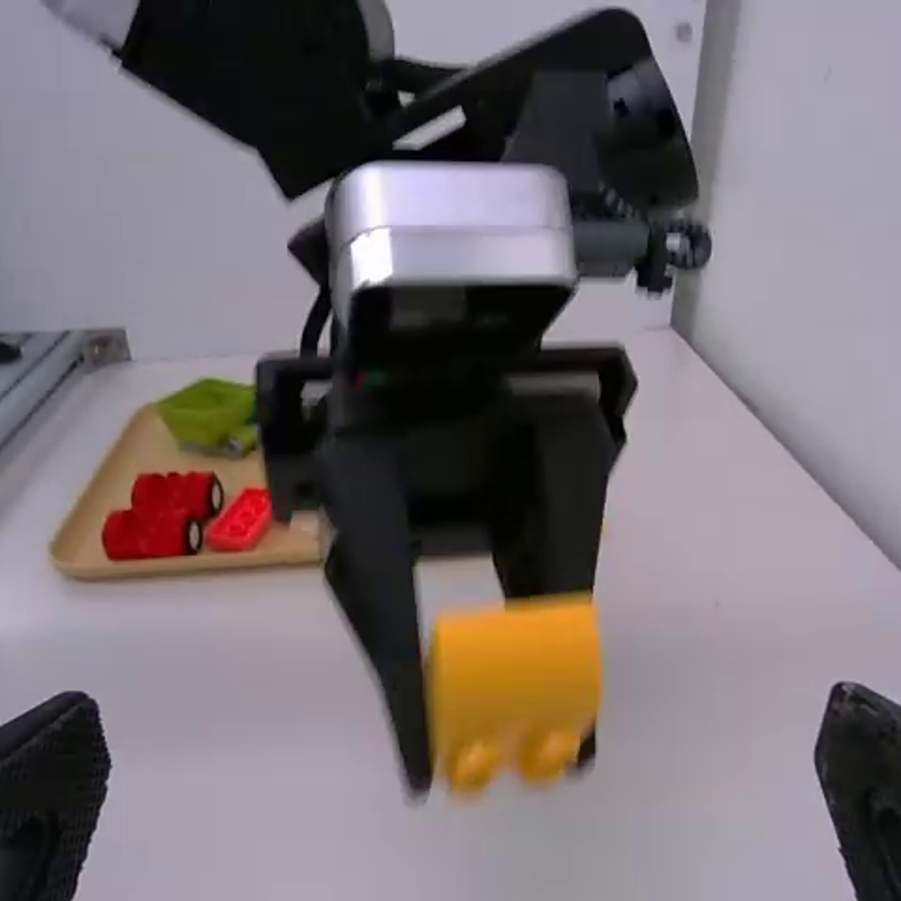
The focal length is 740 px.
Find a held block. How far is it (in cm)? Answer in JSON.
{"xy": [513, 682], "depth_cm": 14.1}
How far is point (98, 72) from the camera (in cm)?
69.7
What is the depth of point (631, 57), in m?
0.219
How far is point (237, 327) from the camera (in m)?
0.832
